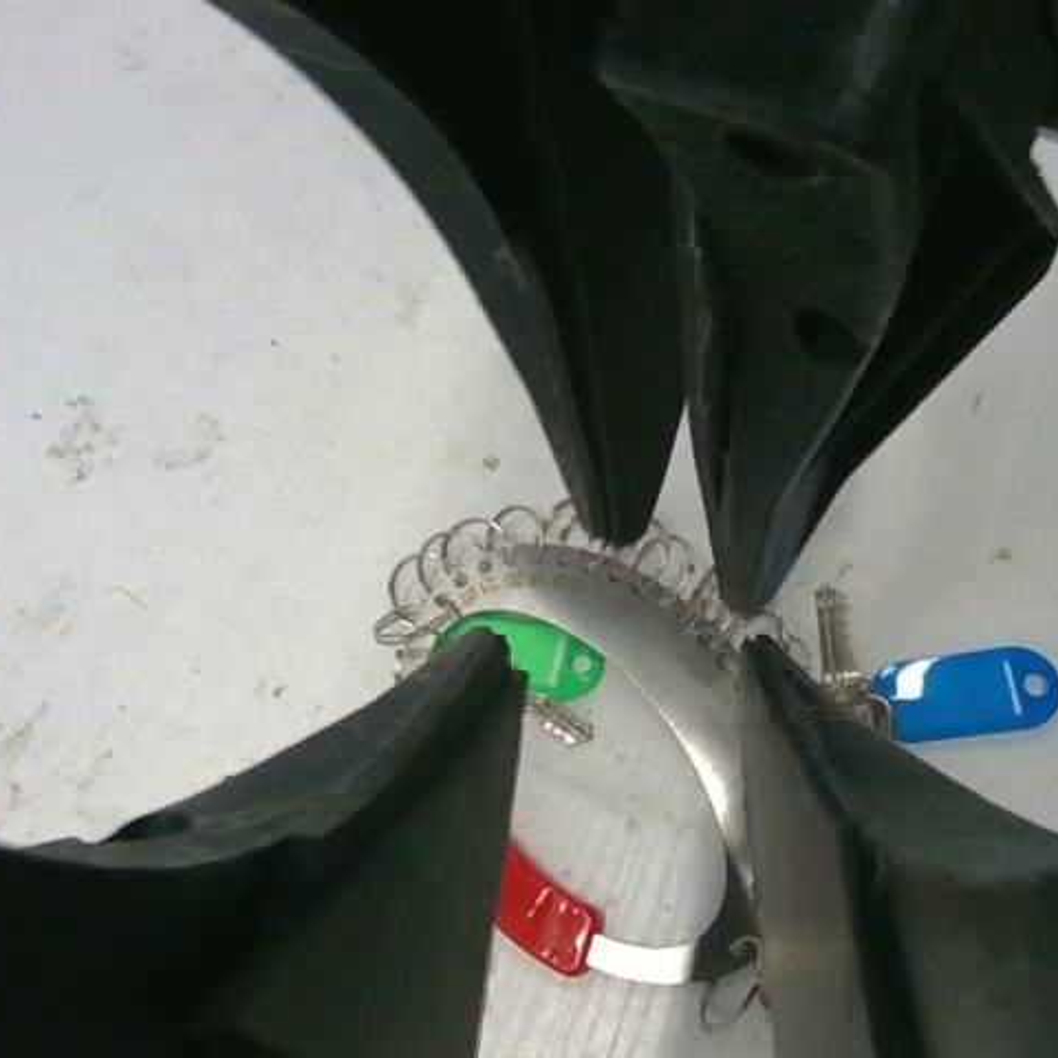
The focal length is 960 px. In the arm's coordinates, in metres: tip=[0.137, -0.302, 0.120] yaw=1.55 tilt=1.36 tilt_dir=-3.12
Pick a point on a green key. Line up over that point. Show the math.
Green key: pixel (552, 655)
Going straight down, the gripper lands at: (707, 799)
Gap right in the image ≈ -0.044 m
Gap up in the image ≈ 0.040 m
Image right, in the arm's axes = (cos(yaw), sin(yaw)) = (cos(1.55), sin(1.55)) = (0.021, 1.000)
Image up, in the arm's axes = (-sin(yaw), cos(yaw)) = (-1.000, 0.021)
Move = gap right × image right + gap up × image up = -0.044 × (0.021, 1.000) + 0.040 × (-1.000, 0.021) = (-0.041, -0.043) m
Goal = tip + move = (0.137, -0.302) + (-0.041, -0.043) = (0.096, -0.345) m
Length of the move = √((-0.041)² + (-0.043)²) = 0.059 m
Lined up to begin with (within 0.02 m)? 0.059 ≥ 0.02, so no
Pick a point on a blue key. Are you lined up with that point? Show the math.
Blue key: pixel (979, 693)
Going straight down, the gripper lands at: (707, 799)
Gap right in the image ≈ 0.071 m
Gap up in the image ≈ 0.024 m
Image right, in the arm's axes = (cos(yaw), sin(yaw)) = (cos(1.55), sin(1.55)) = (0.021, 1.000)
Image up, in the arm's axes = (-sin(yaw), cos(yaw)) = (-1.000, 0.021)
Move = gap right × image right + gap up × image up = 0.071 × (0.021, 1.000) + 0.024 × (-1.000, 0.021) = (-0.023, 0.072) m
Goal = tip + move = (0.137, -0.302) + (-0.023, 0.072) = (0.114, -0.230) m
Length of the move = √((-0.023)² + 0.072²) = 0.076 m
Lined up (within 0.02 m)? 0.076 ≥ 0.02, so no
